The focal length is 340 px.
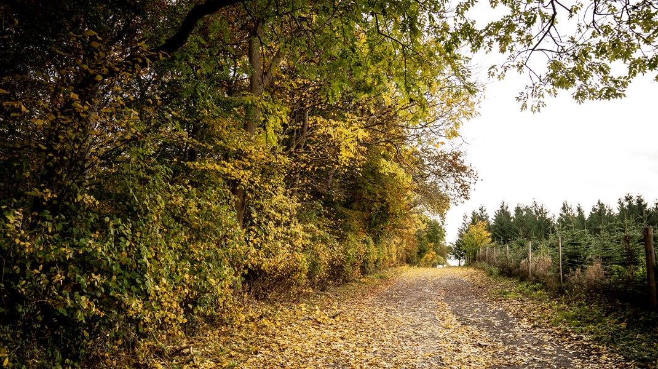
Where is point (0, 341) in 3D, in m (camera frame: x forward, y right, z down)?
(3.34, -3.19, 1.52)

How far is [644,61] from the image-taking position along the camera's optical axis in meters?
5.33

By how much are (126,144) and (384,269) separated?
2163 cm

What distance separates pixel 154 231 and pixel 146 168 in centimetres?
99

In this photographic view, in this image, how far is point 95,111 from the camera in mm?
4156

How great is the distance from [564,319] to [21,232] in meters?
9.88

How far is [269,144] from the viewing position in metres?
8.59

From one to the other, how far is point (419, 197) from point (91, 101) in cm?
1667

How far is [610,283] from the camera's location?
818 centimetres

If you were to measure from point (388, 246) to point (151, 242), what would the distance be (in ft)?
64.6

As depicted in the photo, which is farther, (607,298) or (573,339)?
(607,298)

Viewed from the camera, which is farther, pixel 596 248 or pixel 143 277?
pixel 596 248

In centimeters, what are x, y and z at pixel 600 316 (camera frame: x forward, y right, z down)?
(739, 583, 283)

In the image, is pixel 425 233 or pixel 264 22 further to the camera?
pixel 425 233

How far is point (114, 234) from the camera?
402 centimetres

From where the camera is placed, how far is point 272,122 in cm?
820

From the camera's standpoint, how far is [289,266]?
9289mm

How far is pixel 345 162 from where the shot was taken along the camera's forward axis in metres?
11.4

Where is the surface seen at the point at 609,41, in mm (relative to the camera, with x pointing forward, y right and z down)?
(5668, 4620, -2353)

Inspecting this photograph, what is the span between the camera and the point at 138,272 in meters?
4.18

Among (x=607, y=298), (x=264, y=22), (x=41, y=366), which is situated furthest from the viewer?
(x=607, y=298)

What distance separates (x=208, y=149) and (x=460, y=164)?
12.8 m

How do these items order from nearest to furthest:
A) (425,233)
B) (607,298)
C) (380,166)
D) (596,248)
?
(607,298), (596,248), (380,166), (425,233)
